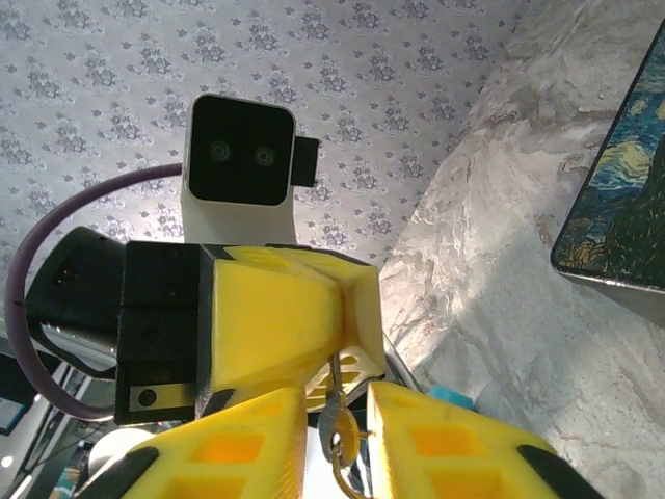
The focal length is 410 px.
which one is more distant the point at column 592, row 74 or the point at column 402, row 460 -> the point at column 592, row 74
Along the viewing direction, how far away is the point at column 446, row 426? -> around 0.07 m
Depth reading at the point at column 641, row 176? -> around 0.20 m
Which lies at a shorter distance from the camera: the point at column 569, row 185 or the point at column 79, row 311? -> the point at column 79, row 311
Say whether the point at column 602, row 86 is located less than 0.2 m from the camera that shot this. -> no
